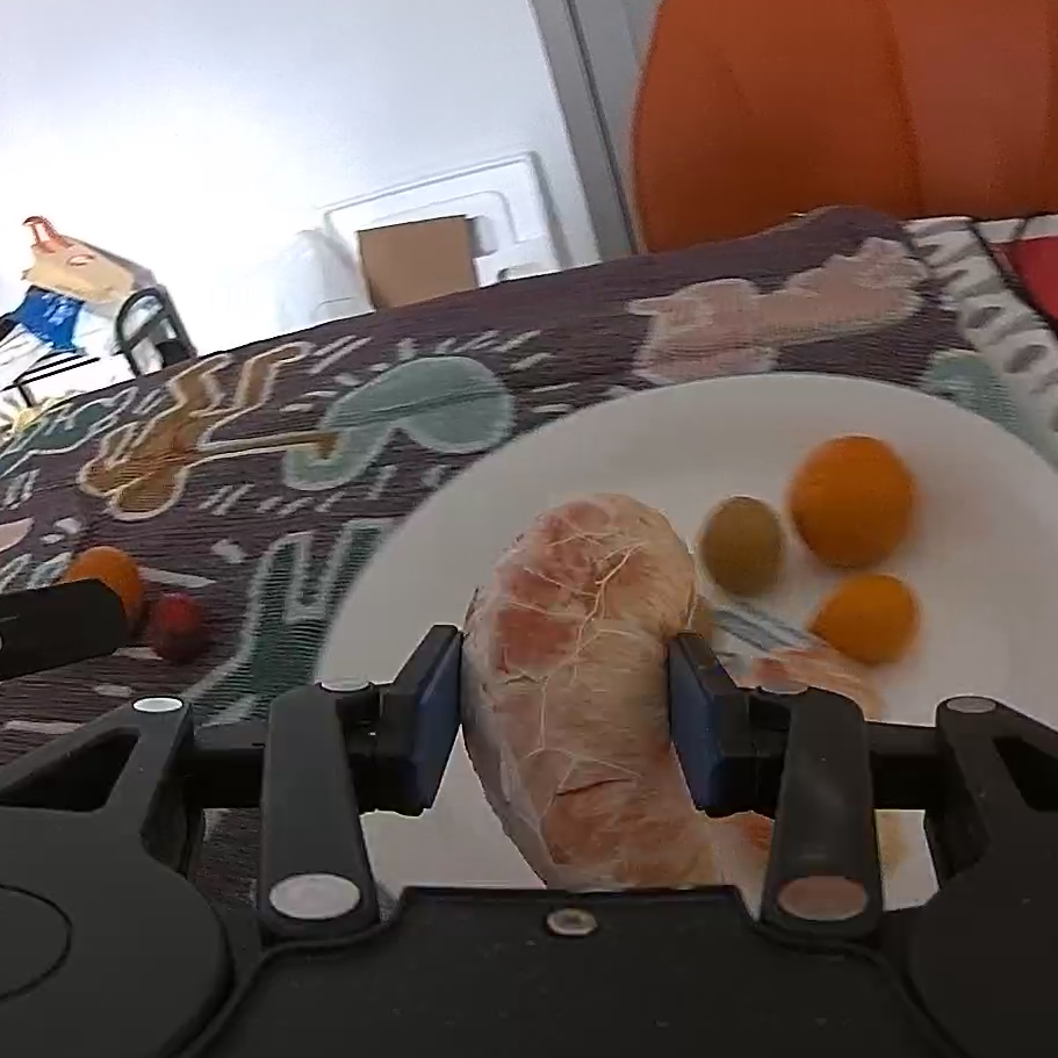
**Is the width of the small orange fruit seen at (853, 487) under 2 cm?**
no

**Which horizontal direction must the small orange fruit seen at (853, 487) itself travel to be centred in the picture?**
left

